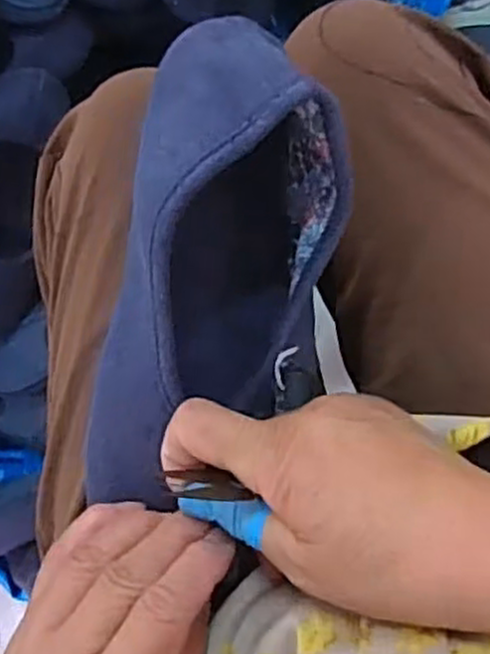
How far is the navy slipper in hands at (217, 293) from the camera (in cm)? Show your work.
Opposite edges: (251, 21), (160, 509)
Actual size ≈ 21.1 cm
Size in the image = sqrt((251 - 160)^2 + (509 - 21)^2) = 496 px
Focal length ≈ 750 px
Depth = focal length * actual size / size in the image = 750 * 21.1 / 496 = 31.9 cm
